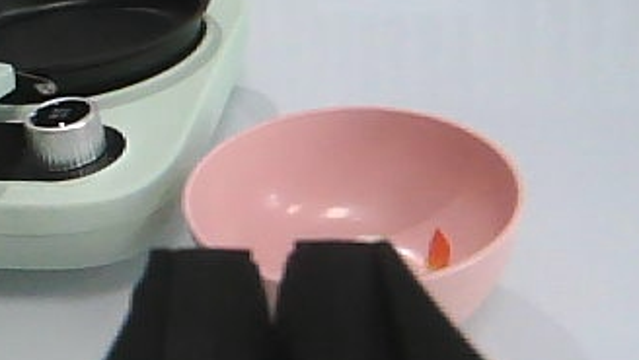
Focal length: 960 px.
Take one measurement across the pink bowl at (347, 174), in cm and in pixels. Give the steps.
True span ≈ 12.6 cm
Edge pixels: (187, 184), (513, 226)
Span in pixels = √((513 - 187)² + (226 - 184)²) = 329 px
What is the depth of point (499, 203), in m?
0.381
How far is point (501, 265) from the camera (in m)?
0.346
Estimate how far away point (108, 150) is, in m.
0.418
